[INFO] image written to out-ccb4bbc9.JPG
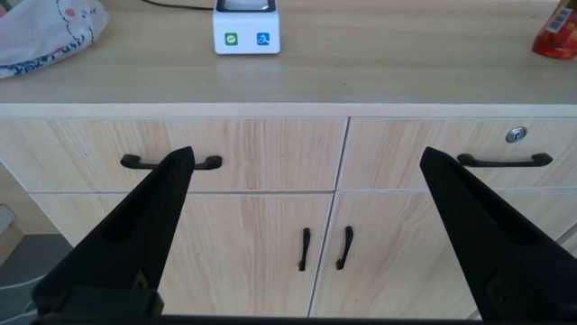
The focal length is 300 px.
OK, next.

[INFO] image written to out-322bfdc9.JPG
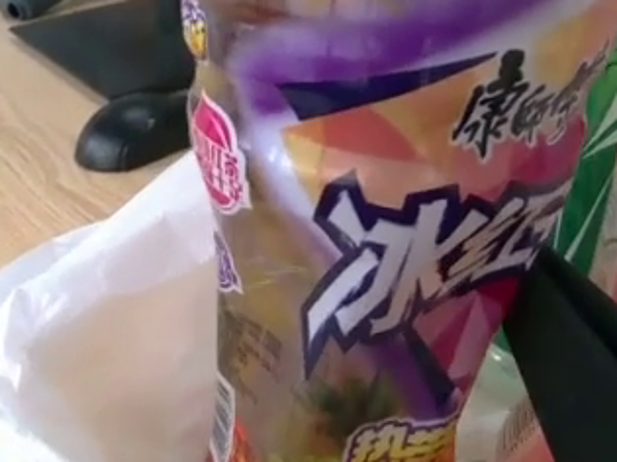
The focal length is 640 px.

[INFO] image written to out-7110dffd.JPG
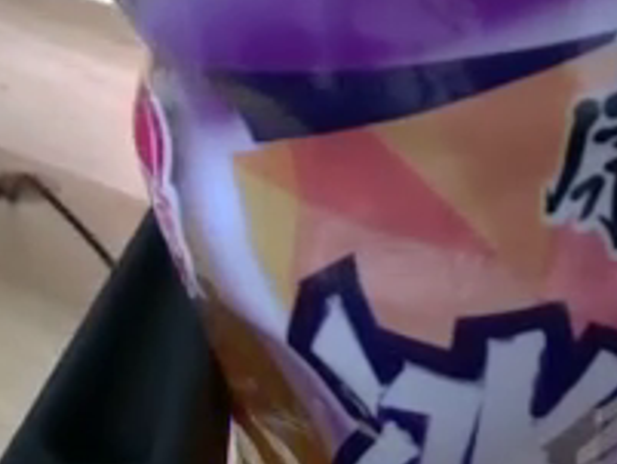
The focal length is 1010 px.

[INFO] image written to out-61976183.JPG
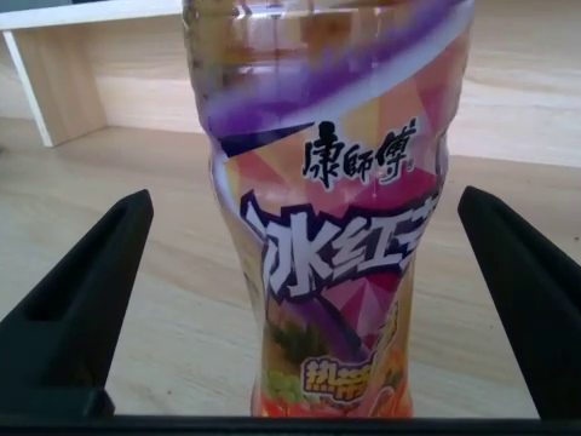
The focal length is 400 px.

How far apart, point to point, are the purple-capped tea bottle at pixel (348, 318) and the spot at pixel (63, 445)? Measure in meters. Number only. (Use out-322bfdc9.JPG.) 0.091
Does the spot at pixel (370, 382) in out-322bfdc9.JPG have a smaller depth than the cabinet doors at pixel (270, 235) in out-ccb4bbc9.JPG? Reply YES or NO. YES
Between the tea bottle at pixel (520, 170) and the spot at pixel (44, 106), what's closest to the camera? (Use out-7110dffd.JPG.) tea bottle at pixel (520, 170)
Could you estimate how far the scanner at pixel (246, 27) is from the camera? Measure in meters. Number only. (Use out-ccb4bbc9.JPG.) 0.404
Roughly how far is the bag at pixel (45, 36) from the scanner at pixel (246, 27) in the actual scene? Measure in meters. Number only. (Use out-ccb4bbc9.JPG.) 0.262
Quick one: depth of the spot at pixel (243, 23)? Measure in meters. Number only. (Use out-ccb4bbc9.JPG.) 0.401
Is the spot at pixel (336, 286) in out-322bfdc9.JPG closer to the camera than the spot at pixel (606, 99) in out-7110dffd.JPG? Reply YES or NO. NO
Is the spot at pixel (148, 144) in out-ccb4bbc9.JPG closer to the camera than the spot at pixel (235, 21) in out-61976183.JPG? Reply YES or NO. NO
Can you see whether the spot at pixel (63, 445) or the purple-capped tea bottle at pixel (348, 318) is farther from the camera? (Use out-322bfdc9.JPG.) spot at pixel (63, 445)
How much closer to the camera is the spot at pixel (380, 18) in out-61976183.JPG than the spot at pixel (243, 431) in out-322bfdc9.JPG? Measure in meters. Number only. 0.061
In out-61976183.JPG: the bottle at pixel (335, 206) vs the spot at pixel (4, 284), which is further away spot at pixel (4, 284)
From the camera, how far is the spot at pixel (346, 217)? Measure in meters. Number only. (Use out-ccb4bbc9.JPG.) 0.479
